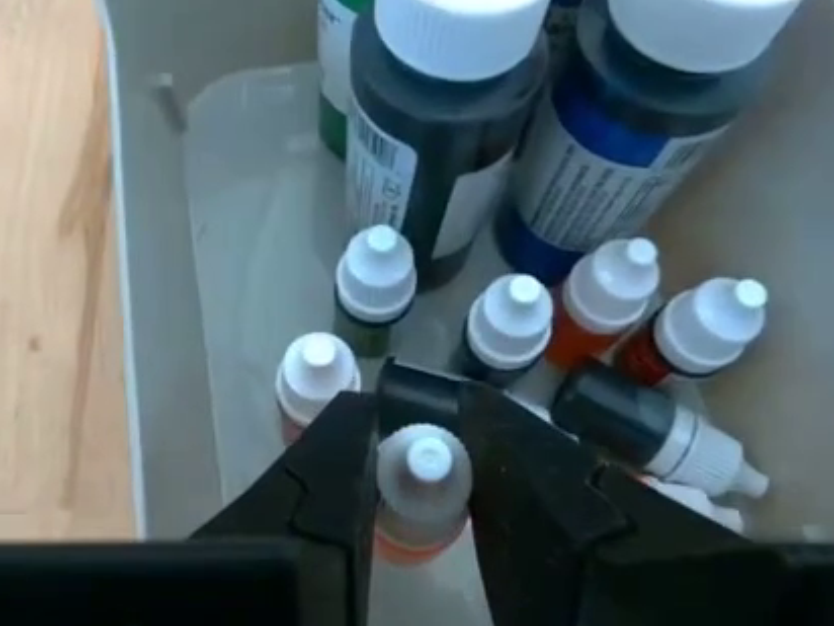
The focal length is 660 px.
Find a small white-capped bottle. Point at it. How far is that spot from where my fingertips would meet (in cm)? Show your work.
Where the fingertips would meet: pixel (417, 406), depth ≈ 10.9 cm
Small white-capped bottle: pixel (415, 491), depth ≈ 9.1 cm
Ahead = object depth − fingertip depth = 9.1 − 10.9 = -1.8 cm
Right of the fingertips ≈ -0.2 cm
Down from the fingertips ≈ 0.9 cm
Distance = √(ahead² + right² + down²) = √((-1.8)² + (-0.2)² + 0.9²) = 2.0 cm
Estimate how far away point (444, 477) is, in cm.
9.0
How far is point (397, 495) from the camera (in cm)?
9.1
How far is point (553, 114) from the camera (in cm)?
13.2
